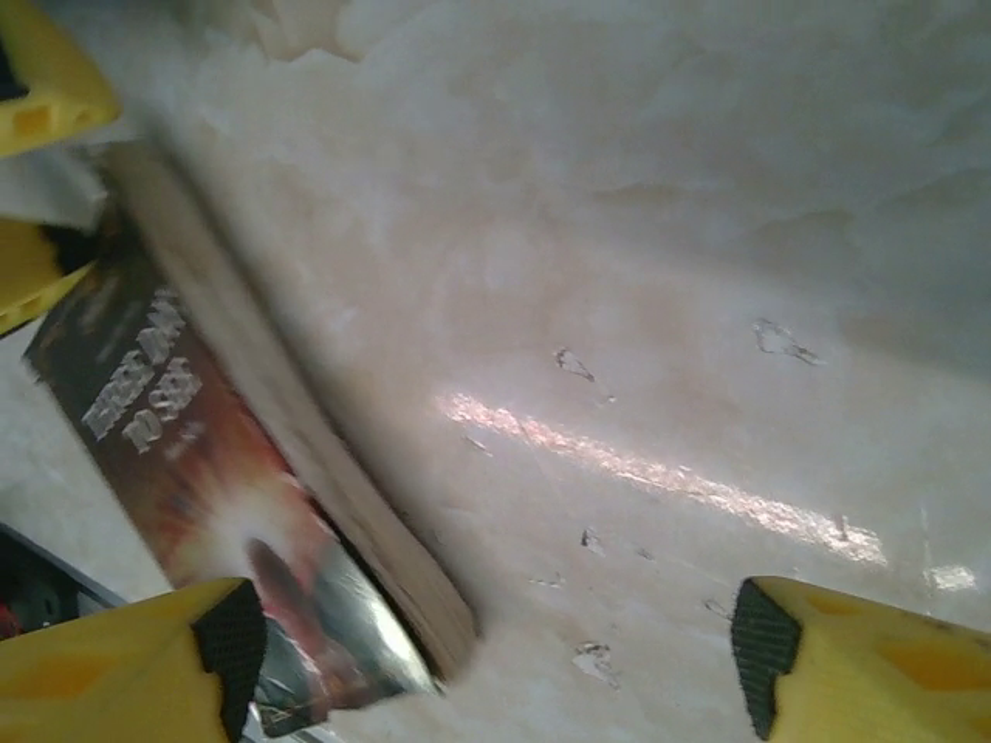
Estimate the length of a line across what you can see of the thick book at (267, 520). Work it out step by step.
Physical size ≈ 19.6 cm
Endpoints: (96, 263), (385, 697)
Apparent size = √((385 − 96)² + (697 − 263)²) = 521 px
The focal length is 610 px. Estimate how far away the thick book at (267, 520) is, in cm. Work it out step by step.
Depth = focal length × physical size ÷ apparent size = 610 × 19.6 ÷ 521 = 22.9 cm
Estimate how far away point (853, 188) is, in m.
0.128
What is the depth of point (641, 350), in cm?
15.8
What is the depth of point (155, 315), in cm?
22.2
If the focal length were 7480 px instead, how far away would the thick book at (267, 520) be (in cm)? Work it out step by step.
Depth = focal length × physical size ÷ apparent size = 7480 × 19.6 ÷ 521 = 281.4 cm
